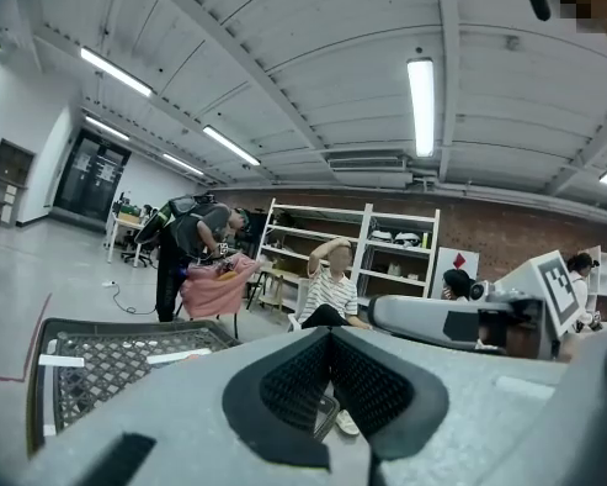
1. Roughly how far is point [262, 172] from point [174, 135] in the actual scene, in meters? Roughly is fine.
2.4 meters.
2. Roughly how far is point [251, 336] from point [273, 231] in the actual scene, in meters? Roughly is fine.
2.4 meters.
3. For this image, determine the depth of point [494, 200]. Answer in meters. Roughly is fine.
2.1 meters.
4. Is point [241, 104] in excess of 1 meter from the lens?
Yes.
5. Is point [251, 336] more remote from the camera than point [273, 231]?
No.
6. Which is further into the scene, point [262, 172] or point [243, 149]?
Point [262, 172].
